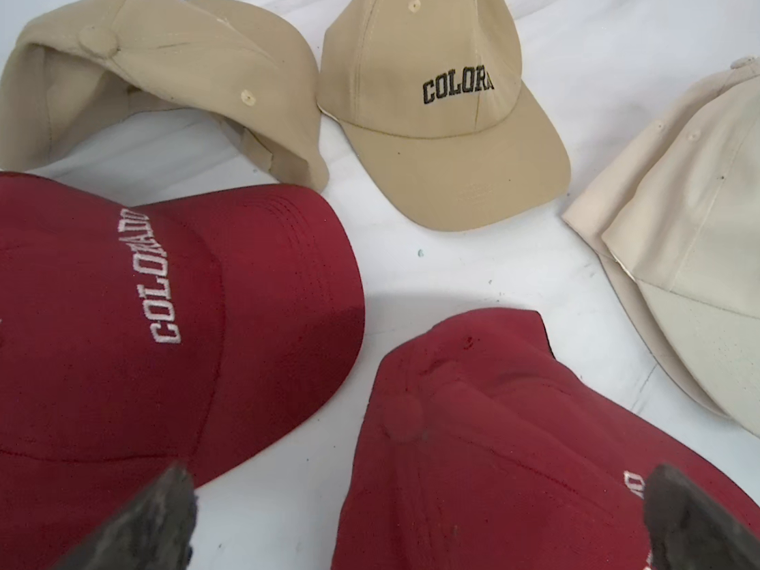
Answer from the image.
Need the left-right offset of the dark red cap at (44, 341) wrt the fingertips. In cm, please. A rough figure will do. Answer in JSON. Positive means right. -> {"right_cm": -15}
how far do the fingers have to go forward to get to the tan cap at (453, 136)
In cm, please. A rough figure will do. Answer in JSON. -> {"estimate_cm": 29}
In this wrist-cam shot, is the tan cap at (453, 136) on the left or the right side of the fingers? Answer in JSON. -> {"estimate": "right"}
How far away from the viewer does the dark red cap at (44, 341) sit in cm? A rough figure will do. Answer in JSON. -> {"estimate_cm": 18}
